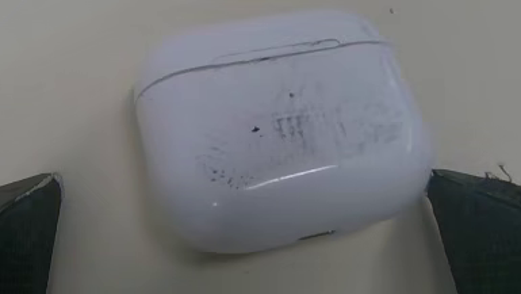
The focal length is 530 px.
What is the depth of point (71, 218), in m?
0.102
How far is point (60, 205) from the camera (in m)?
0.098
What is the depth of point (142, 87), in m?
0.093
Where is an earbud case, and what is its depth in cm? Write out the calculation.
Position in the image: (282, 132)
Edges: (144, 159), (411, 99)
Size in the image = √((411 - 144)² + (159 - 99)²) = 274 px
Physical size ≈ 4.7 cm
Distance from the camera = focal length · physical size / size in the image = 530 · 4.7 / 274 = 9.1 cm
